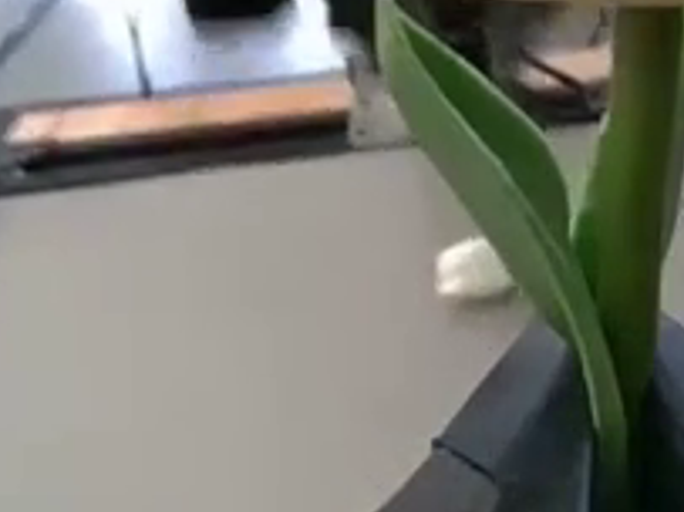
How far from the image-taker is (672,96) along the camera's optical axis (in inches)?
3.30

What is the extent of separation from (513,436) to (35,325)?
2.118 feet

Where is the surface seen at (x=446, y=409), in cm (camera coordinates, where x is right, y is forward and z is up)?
(5.5, 56.1, -7.8)

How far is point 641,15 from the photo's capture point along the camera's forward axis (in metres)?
0.081

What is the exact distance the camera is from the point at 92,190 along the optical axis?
0.822 meters

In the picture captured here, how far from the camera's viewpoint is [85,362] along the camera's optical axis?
25.54 inches

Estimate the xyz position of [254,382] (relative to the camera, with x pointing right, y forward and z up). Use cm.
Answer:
(-4.4, 60.6, -6.7)

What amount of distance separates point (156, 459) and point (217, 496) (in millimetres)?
46

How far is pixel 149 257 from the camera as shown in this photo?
2.401 ft

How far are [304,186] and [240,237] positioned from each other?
2.67 inches

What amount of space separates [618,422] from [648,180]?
0.77 inches

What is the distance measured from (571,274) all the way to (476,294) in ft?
1.776

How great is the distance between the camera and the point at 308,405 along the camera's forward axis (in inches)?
22.89

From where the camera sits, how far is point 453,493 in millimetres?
69

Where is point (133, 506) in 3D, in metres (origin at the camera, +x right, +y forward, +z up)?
(-0.096, 0.544, -0.118)

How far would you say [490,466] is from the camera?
7.2 cm

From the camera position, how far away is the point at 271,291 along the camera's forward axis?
2.223 feet
